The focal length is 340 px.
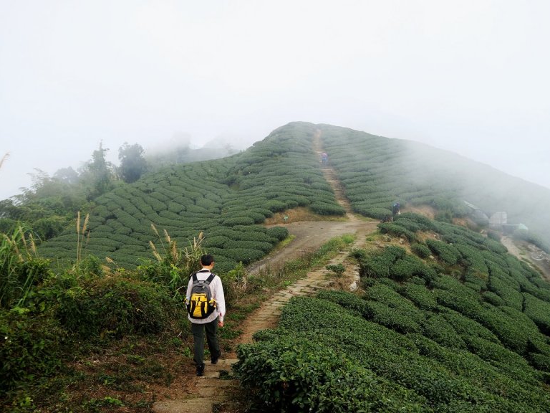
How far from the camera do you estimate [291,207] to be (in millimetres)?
22109

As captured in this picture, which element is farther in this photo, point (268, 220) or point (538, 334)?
point (268, 220)

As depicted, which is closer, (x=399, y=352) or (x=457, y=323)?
(x=399, y=352)

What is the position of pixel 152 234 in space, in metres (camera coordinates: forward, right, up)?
(22.18, -7.45, -1.75)

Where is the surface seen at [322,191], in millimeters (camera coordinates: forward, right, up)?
(26540, 3761, 1199)

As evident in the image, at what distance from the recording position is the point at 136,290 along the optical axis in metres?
6.09

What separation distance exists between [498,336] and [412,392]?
23.6 feet

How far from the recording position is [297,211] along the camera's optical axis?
72.1 ft

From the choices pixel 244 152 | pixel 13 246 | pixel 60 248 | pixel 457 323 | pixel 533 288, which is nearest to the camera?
pixel 13 246

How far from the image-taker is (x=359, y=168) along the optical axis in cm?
3297

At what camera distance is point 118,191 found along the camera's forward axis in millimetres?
29389

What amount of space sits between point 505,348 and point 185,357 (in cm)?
904

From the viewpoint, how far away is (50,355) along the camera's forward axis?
14.6 ft

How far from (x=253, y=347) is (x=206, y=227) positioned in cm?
1726

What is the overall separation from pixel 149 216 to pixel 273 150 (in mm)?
16468

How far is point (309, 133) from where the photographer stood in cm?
4844

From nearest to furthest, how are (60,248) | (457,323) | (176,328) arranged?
1. (176,328)
2. (457,323)
3. (60,248)

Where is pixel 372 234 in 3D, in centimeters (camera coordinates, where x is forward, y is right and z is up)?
(1591, 461, -133)

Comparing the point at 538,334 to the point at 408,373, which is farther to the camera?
the point at 538,334

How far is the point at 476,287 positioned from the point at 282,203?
12.0 metres

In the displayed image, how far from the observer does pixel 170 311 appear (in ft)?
22.3

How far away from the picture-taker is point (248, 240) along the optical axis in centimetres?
1722

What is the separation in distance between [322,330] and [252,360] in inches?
110
